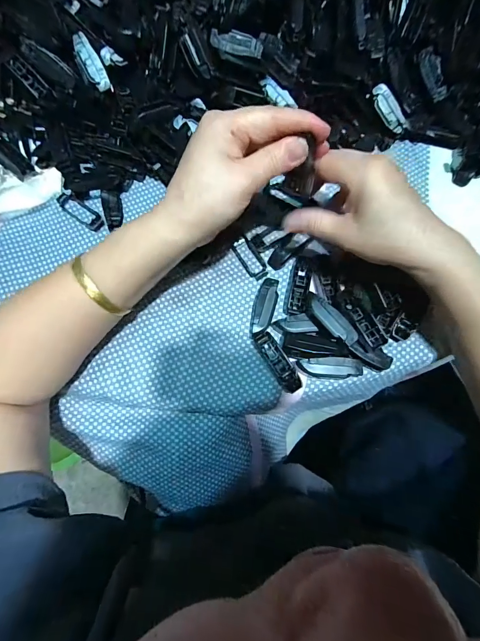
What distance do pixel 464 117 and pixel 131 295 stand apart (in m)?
0.356

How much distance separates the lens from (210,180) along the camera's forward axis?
21.0cm

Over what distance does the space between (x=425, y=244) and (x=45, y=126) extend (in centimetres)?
36.3

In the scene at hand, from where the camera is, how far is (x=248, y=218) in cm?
33.7

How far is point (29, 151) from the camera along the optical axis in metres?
0.351

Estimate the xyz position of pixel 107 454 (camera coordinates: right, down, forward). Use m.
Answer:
(-0.135, 0.137, 0.347)

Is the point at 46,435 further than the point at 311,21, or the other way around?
the point at 311,21

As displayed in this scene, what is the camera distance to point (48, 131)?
0.336 meters

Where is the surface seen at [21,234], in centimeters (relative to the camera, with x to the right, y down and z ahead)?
(-22.1, -8.7, 34.3)

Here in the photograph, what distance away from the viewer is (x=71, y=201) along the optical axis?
347 mm

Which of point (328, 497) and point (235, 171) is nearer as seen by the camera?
point (235, 171)

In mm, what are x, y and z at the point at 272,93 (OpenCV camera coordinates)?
(32, -223, 334)

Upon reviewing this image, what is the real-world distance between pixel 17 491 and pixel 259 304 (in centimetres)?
21.6

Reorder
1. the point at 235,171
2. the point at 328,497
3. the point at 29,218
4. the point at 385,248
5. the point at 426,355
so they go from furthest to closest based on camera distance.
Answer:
the point at 328,497
the point at 29,218
the point at 426,355
the point at 385,248
the point at 235,171

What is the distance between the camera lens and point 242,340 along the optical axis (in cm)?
31.0

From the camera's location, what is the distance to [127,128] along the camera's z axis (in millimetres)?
329

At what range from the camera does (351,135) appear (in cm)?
35.0

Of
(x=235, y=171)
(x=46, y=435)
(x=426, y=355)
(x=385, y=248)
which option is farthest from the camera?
(x=426, y=355)

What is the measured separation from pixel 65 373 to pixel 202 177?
19.1 cm

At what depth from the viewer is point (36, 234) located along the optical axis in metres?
0.346

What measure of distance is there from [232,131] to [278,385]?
19.7 cm

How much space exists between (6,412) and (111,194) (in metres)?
0.219

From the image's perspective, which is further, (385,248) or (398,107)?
(398,107)
